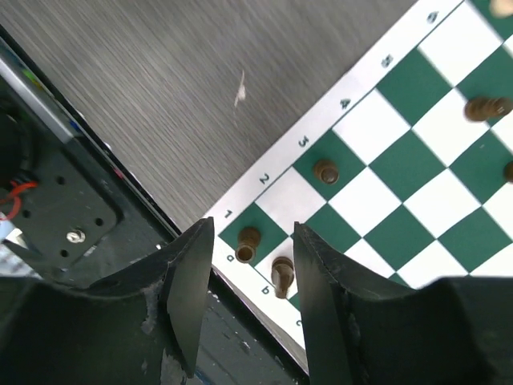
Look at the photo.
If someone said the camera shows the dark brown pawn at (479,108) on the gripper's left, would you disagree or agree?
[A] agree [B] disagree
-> [B] disagree
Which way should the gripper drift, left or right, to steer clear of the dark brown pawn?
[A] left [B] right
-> [A] left
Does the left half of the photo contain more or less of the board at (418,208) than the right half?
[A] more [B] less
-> [B] less
